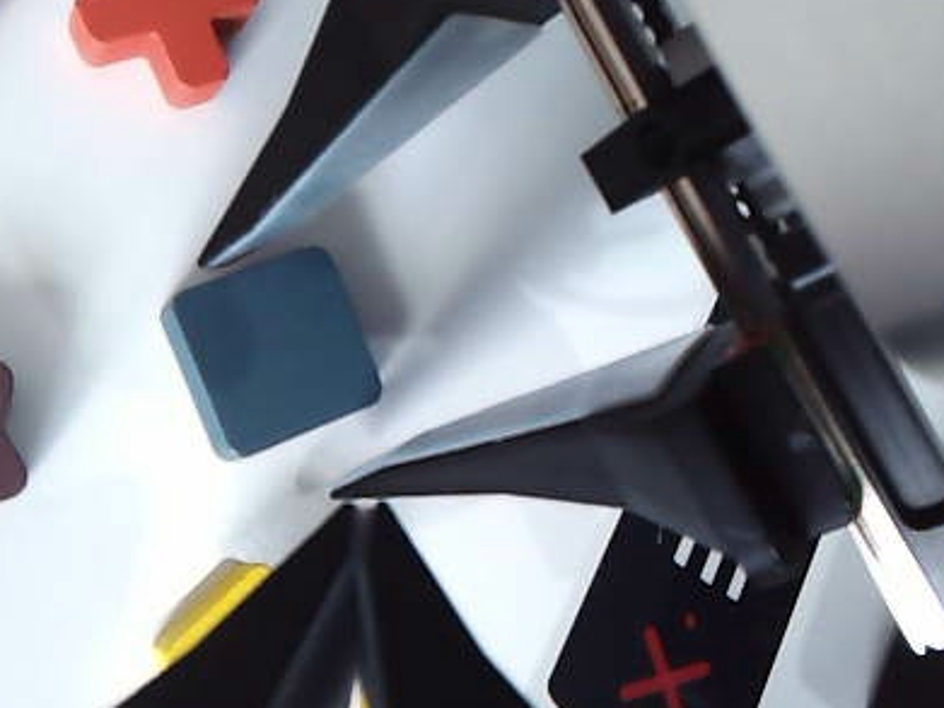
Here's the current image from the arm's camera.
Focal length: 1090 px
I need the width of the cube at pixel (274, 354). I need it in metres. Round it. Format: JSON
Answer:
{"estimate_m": 0.04}
